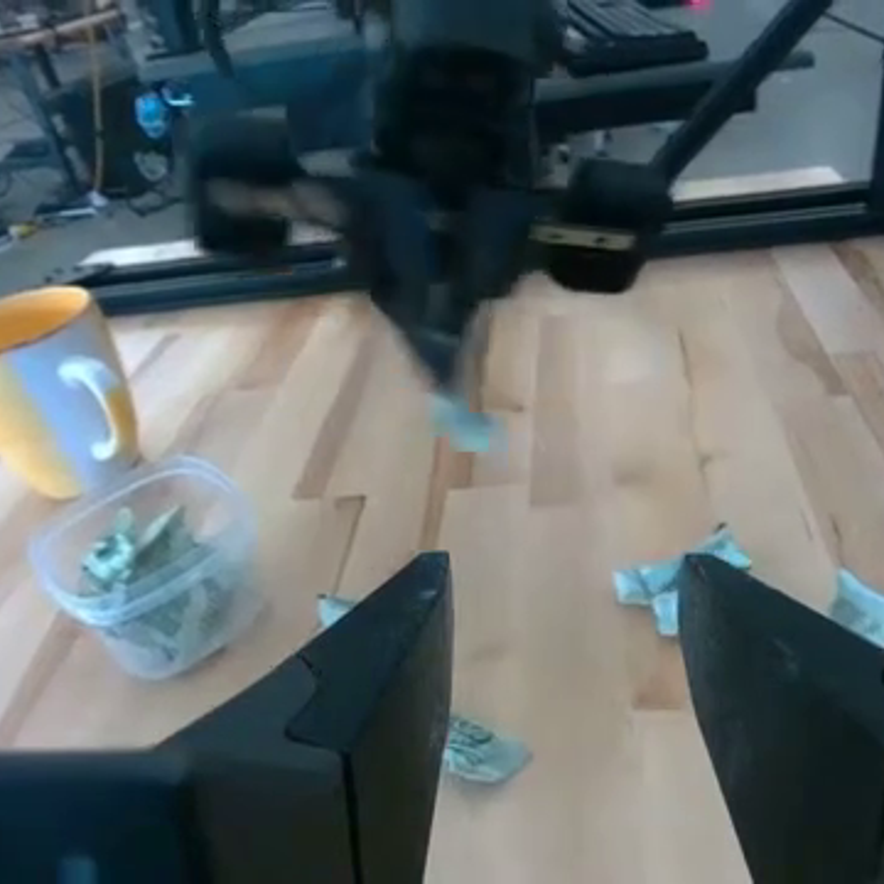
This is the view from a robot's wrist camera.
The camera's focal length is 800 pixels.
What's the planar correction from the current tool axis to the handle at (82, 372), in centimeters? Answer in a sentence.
To line the gripper up with the handle at (82, 372) in its own frame, it should move 22.8 centimeters to the left and 4.8 centimeters down.

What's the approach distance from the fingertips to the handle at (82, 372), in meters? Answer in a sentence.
The axial distance from the jaws to the handle at (82, 372) is 0.306 meters.

